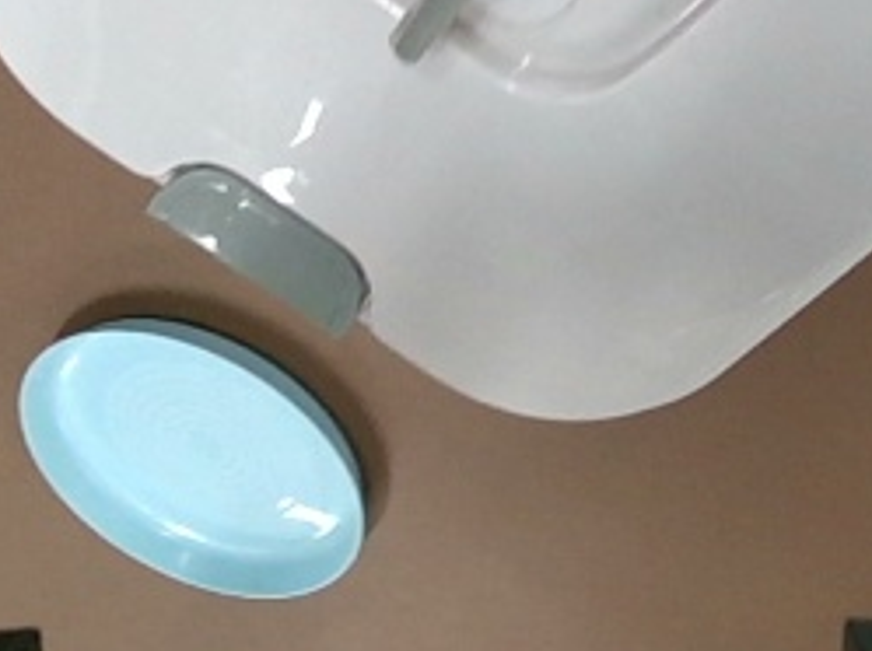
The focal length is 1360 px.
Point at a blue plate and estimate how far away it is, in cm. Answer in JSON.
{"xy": [173, 439], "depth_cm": 69.3}
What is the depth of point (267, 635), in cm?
78.2
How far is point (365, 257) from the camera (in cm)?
37.2
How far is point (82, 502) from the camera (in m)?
0.73
